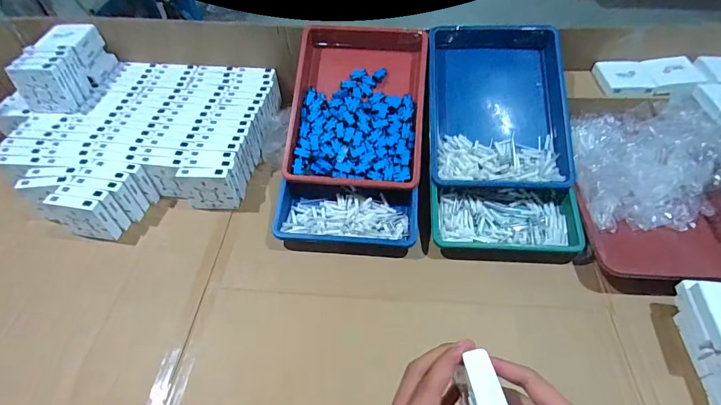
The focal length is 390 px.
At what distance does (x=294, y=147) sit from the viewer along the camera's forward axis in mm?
679

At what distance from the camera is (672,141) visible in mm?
668

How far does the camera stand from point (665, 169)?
0.656m

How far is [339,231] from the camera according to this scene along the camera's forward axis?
2.110 feet

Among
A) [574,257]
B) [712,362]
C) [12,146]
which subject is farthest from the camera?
[12,146]

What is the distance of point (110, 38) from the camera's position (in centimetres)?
83.7

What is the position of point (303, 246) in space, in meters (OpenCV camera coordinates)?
(-0.096, 0.074, 0.648)

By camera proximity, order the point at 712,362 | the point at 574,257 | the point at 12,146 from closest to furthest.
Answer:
the point at 712,362 < the point at 574,257 < the point at 12,146

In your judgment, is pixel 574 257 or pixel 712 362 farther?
pixel 574 257

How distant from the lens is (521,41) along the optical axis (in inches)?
28.91

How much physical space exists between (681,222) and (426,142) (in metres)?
0.439

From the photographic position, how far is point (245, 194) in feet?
2.385

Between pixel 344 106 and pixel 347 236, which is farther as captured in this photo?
pixel 344 106

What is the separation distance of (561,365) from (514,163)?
32.4cm

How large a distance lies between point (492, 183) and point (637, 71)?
372 millimetres

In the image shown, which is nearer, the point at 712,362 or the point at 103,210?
the point at 712,362

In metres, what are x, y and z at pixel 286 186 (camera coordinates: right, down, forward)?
(-0.128, -0.028, 0.669)

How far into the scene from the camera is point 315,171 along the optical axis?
668mm

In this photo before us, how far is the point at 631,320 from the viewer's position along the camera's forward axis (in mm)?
560

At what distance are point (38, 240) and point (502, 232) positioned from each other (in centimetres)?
79.2

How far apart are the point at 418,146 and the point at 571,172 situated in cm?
26.0

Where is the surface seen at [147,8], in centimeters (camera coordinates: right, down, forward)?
(-119.0, -108.5, 215.1)

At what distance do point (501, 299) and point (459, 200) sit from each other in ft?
0.585
